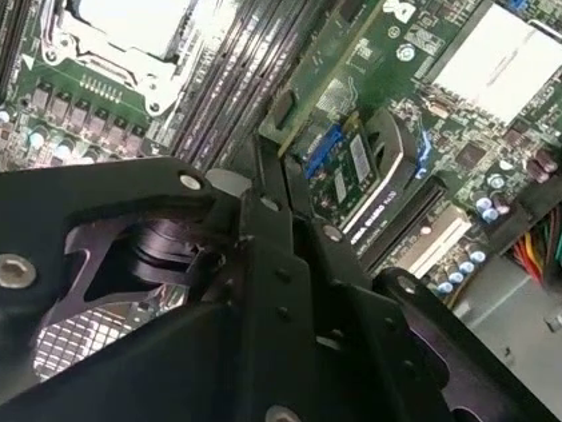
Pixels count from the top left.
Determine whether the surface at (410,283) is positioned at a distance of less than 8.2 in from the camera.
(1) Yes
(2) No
1
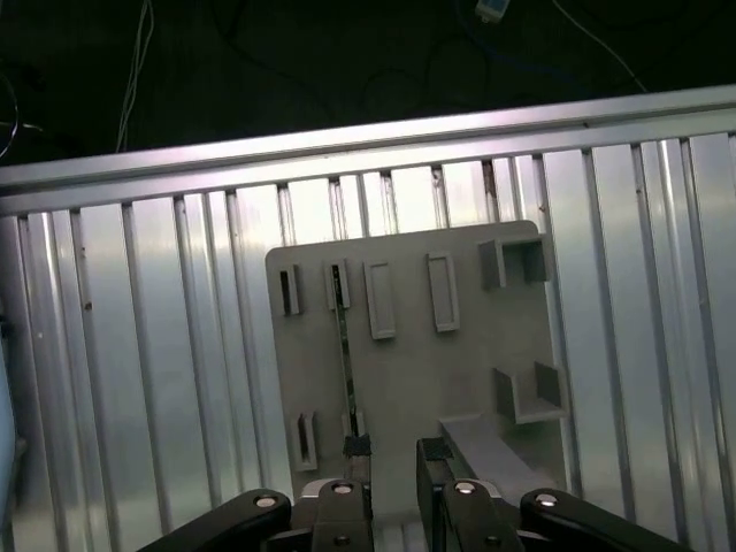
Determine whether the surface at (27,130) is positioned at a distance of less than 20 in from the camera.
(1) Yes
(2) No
2
